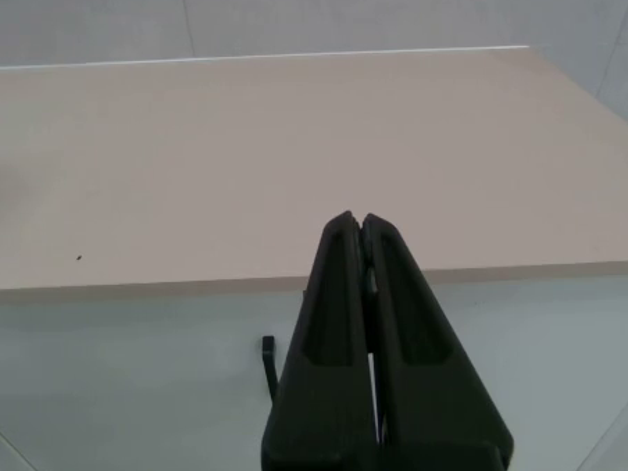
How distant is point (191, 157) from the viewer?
0.523 meters

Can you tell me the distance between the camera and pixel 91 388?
1.709 feet

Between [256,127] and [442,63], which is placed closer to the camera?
[256,127]

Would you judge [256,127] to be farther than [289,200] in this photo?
Yes

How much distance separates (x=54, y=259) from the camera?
404mm

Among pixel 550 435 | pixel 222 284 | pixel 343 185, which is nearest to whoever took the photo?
pixel 222 284

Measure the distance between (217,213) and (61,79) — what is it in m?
0.474

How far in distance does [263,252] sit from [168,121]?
0.956 ft

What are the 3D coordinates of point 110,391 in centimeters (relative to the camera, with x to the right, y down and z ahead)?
(-23.3, 17.9, 52.5)

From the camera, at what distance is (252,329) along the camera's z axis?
17.91 inches

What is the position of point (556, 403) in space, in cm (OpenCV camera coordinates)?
(29.2, 20.3, 53.2)

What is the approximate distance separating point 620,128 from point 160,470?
757mm

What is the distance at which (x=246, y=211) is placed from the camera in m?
0.444

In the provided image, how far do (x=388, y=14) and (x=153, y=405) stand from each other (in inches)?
30.17

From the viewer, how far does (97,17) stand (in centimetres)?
83.1

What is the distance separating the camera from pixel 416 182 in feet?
1.556

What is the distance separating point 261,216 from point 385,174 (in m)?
0.144

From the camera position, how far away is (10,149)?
556 mm

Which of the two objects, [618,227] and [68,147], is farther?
[68,147]

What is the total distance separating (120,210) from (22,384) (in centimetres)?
24.3

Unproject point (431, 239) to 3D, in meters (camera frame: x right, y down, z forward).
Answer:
(0.106, 0.004, 0.406)

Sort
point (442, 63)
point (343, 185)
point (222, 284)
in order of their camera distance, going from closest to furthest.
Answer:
point (222, 284)
point (343, 185)
point (442, 63)

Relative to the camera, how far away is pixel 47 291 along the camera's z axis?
1.262 ft
